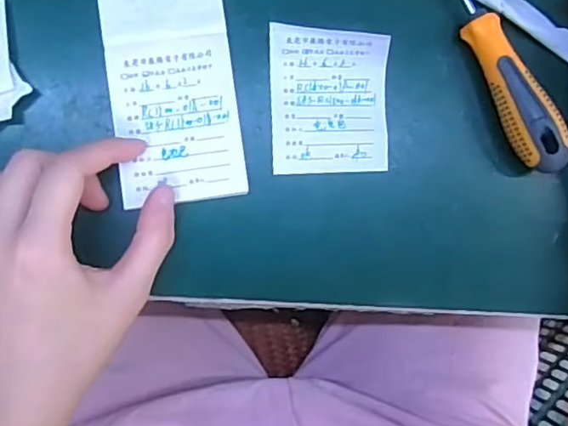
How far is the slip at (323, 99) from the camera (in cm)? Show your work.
Edges: (329, 30), (329, 174)
Physical span ≈ 8.0 cm
Apparent span = 174 − 30 = 144 px
Focal length ≈ 610 px
Distance from the camera = focal length × physical span ÷ apparent span = 610 × 8.0 ÷ 144 = 33.9 cm
